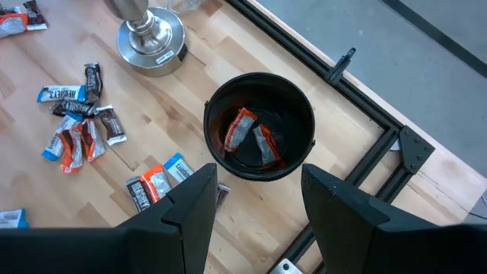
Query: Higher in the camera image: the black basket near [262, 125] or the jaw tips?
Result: The black basket near [262, 125]
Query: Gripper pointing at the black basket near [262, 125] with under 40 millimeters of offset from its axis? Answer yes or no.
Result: No
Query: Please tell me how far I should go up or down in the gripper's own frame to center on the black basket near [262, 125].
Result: Down 80 millimeters
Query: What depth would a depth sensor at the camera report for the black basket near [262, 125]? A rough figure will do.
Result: Approximately 436 millimeters
